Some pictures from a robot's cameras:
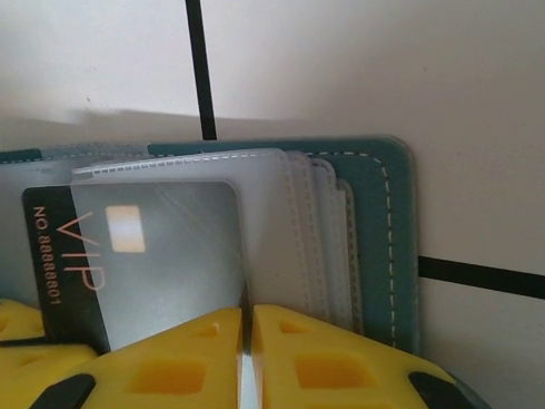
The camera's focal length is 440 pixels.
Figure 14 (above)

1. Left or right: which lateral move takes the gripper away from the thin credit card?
right
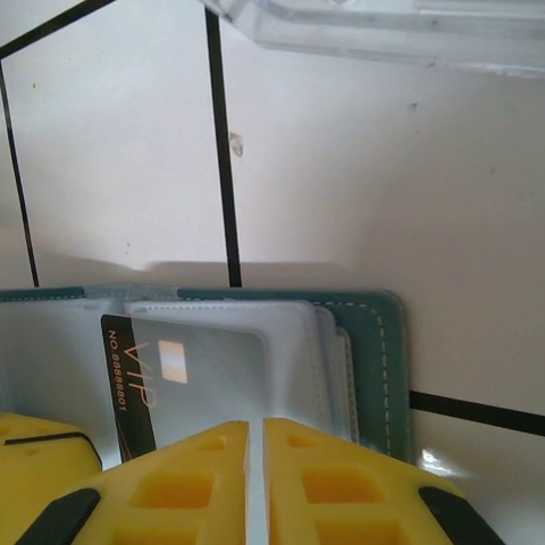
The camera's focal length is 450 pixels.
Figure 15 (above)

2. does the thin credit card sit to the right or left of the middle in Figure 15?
left
